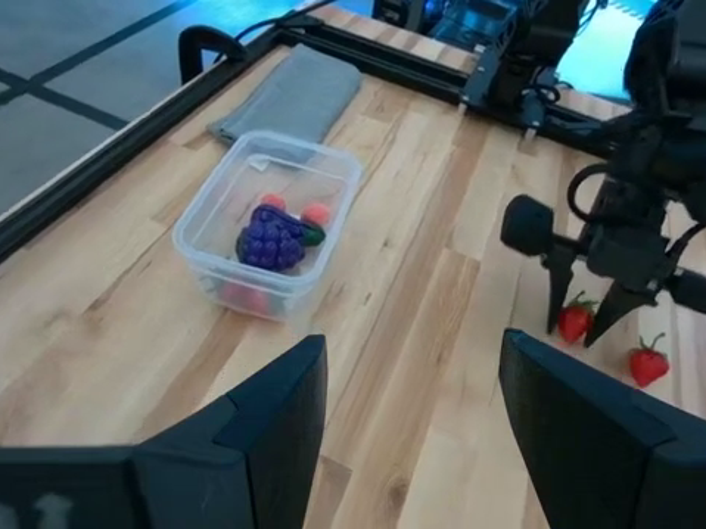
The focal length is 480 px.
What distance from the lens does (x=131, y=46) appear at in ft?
7.726

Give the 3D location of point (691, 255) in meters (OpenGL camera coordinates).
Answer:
(0.425, 0.011, -0.581)

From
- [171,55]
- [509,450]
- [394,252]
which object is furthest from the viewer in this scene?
[171,55]

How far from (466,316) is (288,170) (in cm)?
27.0

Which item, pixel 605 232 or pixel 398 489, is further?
pixel 605 232

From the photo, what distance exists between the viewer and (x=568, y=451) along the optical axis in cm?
7.4

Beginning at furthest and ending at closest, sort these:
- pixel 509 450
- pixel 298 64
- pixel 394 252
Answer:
pixel 298 64 > pixel 394 252 > pixel 509 450

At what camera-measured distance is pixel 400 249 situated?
515mm

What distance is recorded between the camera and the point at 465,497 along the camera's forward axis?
358mm

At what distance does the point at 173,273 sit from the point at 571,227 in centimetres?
46.0

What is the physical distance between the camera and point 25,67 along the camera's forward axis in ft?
6.989

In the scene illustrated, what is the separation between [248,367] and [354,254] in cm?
16.5

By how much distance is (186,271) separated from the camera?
458mm

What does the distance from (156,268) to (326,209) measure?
0.175 meters

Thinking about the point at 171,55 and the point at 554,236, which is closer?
the point at 554,236

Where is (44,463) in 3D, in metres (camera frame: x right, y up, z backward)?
(-0.023, -0.015, -0.036)

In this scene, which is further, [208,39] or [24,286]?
[208,39]

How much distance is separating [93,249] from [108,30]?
2.490 metres

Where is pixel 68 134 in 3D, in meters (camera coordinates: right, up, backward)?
(-1.096, 0.500, -1.866)

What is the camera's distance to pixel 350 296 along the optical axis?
466 mm

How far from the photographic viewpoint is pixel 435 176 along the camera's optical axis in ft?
1.987

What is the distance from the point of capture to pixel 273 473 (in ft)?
0.221

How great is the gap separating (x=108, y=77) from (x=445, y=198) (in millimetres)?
2120
